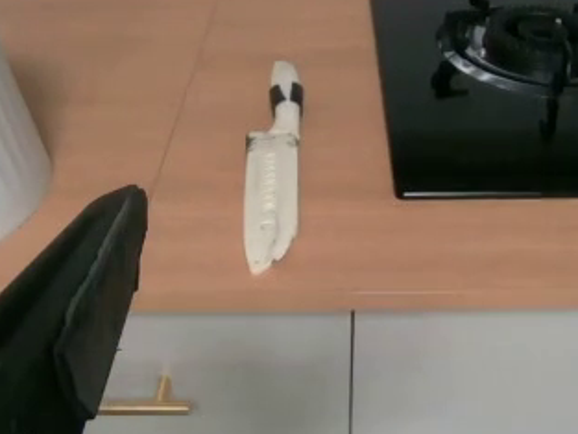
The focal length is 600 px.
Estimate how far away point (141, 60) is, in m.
0.564
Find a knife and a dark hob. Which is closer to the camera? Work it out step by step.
Knife: pixel (270, 172), depth: about 43.0 cm
Dark hob: pixel (569, 87), depth: about 51.6 cm
Compare the depths: 43.0 < 51.6
Answer: knife
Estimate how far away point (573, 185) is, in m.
0.434
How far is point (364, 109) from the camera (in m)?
0.501
